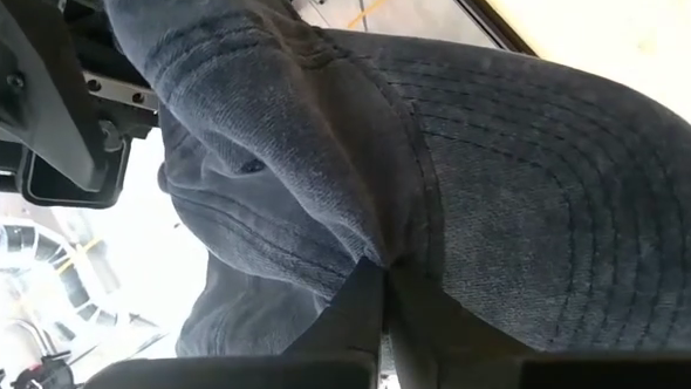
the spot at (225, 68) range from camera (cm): 11.3
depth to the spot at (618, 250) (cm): 12.3
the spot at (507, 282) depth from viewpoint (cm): 12.0
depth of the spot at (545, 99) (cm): 12.7
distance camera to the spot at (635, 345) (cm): 12.4
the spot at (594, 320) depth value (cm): 12.4
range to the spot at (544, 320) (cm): 12.1
